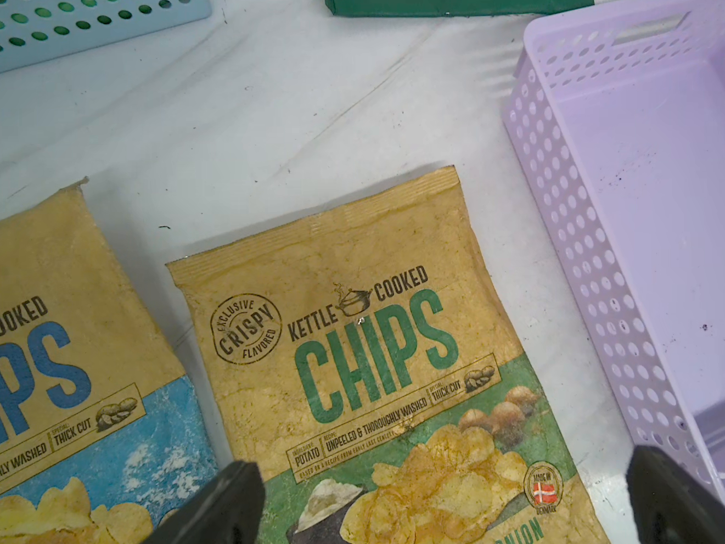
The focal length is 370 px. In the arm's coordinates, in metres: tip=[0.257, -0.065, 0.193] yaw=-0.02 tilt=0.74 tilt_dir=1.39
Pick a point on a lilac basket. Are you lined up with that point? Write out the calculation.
Lilac basket: pixel (592, 230)
Where the gripper would land, going straight down: (383, 405)
Error right in the picture ≈ 0.132 m
Error up in the picture ≈ 0.105 m
Picture right, in the arm's axes = (cos(yaw), sin(yaw)) = (cos(-0.02), sin(-0.02)) = (1.000, -0.020)
Picture up, in the arm's axes = (-sin(yaw), cos(yaw)) = (0.020, 1.000)
Move = error right × picture right + error up × picture up = 0.132 × (1.000, -0.020) + 0.105 × (0.020, 1.000) = (0.134, 0.102) m
Goal = tip + move = (0.257, -0.065) + (0.134, 0.102) = (0.391, 0.037) m
Distance to move = √(0.134² + 0.102²) = 0.168 m
Lined up (within 0.02 m)? 0.168 ≥ 0.02, so no
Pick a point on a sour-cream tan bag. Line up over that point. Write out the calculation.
Sour-cream tan bag: pixel (391, 366)
Where the gripper would land, going straight down: (383, 405)
Error right in the picture ≈ 0.005 m
Error up in the picture ≈ 0.024 m
Picture right, in the arm's axes = (cos(yaw), sin(yaw)) = (cos(-0.02), sin(-0.02)) = (1.000, -0.020)
Picture up, in the arm's axes = (-sin(yaw), cos(yaw)) = (0.020, 1.000)
Move = error right × picture right + error up × picture up = 0.005 × (1.000, -0.020) + 0.024 × (0.020, 1.000) = (0.005, 0.024) m
Goal = tip + move = (0.257, -0.065) + (0.005, 0.024) = (0.262, -0.041) m
Distance to move = √(0.005² + 0.024²) = 0.025 m
Lined up already (within 0.02 m)? 0.025 ≥ 0.02, so no
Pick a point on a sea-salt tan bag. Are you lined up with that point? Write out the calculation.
Sea-salt tan bag: pixel (21, 343)
Where the gripper would land, going straight down: (383, 405)
Error right in the picture ≈ -0.229 m
Error up in the picture ≈ 0.038 m
Picture right, in the arm's axes = (cos(yaw), sin(yaw)) = (cos(-0.02), sin(-0.02)) = (1.000, -0.020)
Picture up, in the arm's axes = (-sin(yaw), cos(yaw)) = (0.020, 1.000)
Move = error right × picture right + error up × picture up = -0.229 × (1.000, -0.020) + 0.038 × (0.020, 1.000) = (-0.228, 0.043) m
Goal = tip + move = (0.257, -0.065) + (-0.228, 0.043) = (0.029, -0.022) m
Distance to move = √((-0.228)² + 0.043²) = 0.232 m
Lined up (within 0.02 m)? 0.232 ≥ 0.02, so no
